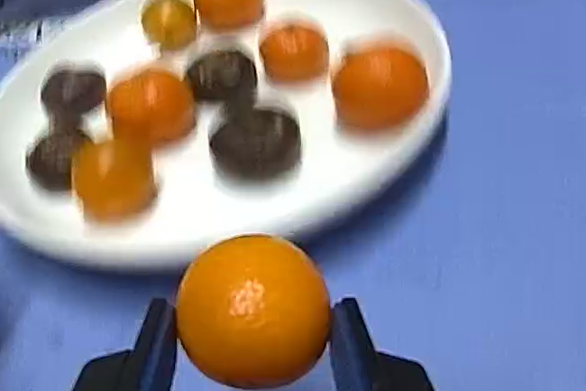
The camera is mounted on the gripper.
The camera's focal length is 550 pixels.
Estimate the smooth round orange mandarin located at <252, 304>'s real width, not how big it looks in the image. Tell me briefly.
I'd estimate 0.034 meters.
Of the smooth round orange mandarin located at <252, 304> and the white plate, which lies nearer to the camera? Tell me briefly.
The smooth round orange mandarin is the nearer one.
